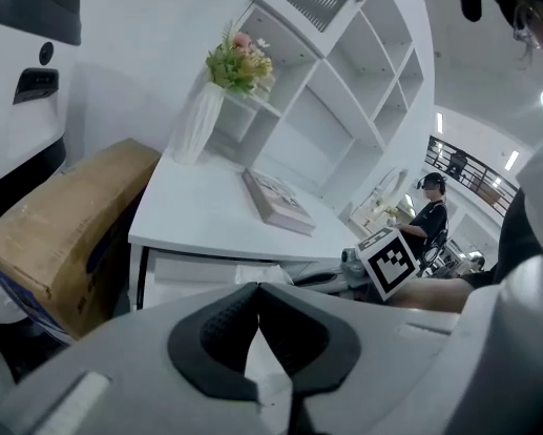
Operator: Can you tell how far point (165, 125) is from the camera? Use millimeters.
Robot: I'd say 519 millimeters.
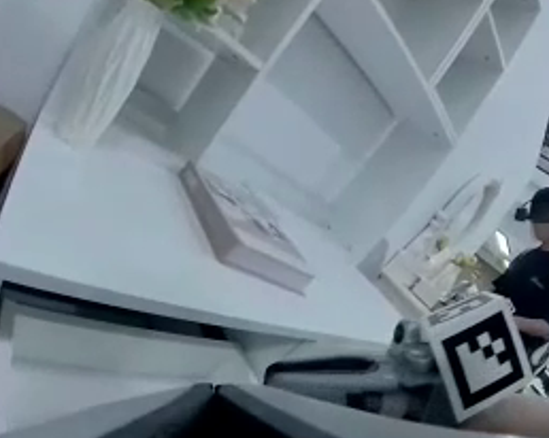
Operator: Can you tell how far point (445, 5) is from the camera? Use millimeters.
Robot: I'd say 834 millimeters.
